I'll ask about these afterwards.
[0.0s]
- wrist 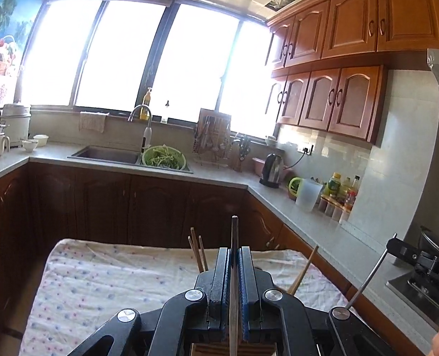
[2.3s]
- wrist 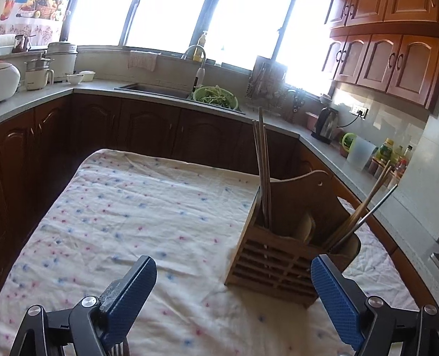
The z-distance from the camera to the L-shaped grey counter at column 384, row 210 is 1.9 ft.
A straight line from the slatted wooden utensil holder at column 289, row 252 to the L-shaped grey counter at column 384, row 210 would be 2.0 ft long.
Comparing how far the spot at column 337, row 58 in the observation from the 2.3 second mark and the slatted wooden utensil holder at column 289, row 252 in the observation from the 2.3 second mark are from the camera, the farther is the spot at column 337, row 58 in the observation from the 2.3 second mark.
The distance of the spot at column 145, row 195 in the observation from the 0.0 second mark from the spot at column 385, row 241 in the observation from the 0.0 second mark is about 4.2 ft.
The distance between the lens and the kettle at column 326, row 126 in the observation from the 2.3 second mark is 4.2 ft.
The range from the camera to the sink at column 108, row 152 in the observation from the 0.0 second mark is 4.8 ft.
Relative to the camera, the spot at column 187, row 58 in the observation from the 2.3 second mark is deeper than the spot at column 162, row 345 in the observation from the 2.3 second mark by 4.3 ft.
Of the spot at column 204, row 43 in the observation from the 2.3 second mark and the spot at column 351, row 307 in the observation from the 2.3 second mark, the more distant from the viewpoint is the spot at column 204, row 43 in the observation from the 2.3 second mark.
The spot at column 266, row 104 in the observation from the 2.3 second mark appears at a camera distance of 5.1 ft.
